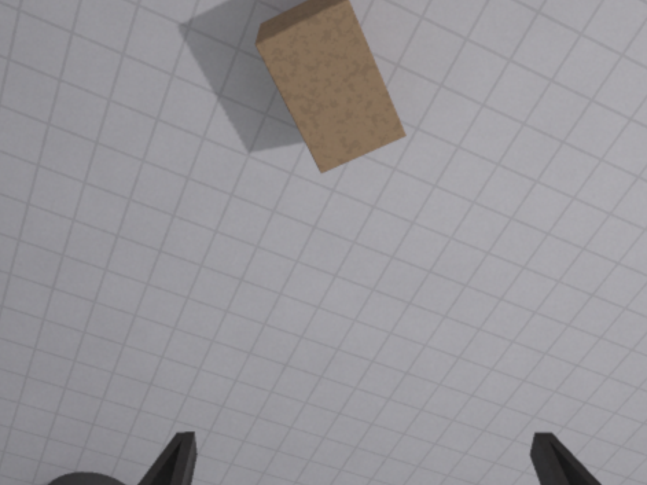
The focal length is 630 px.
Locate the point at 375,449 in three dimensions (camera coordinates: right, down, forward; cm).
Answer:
(4.7, 18.6, 56.7)

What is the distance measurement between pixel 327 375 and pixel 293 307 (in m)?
0.075

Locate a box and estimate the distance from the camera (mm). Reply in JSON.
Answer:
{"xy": [328, 79], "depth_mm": 340}

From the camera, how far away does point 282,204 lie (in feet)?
1.444

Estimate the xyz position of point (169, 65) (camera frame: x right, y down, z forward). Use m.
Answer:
(-0.096, -0.110, 0.389)

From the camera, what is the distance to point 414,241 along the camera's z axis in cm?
45.9

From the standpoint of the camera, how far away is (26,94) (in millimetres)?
395

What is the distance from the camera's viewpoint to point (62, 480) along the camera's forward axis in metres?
0.565

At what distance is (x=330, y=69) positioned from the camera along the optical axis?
1.108 ft

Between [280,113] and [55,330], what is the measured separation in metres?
0.251

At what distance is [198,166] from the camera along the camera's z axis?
424 mm

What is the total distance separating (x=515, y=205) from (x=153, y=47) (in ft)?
0.873

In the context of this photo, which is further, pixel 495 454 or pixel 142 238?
pixel 495 454

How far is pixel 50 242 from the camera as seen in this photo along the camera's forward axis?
0.450 meters

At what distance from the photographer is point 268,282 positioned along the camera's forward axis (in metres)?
0.473

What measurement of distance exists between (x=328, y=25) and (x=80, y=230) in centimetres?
23.7

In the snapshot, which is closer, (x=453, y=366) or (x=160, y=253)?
(x=160, y=253)

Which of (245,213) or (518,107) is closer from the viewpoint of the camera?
(518,107)
